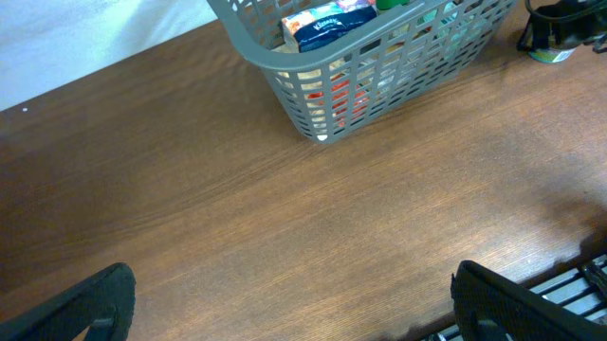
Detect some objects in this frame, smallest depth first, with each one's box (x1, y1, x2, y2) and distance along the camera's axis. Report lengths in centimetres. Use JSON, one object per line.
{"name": "gray plastic basket", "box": [209, 0, 515, 143], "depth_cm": 37.0}
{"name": "blue and white packet", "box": [294, 6, 377, 52], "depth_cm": 52.2}

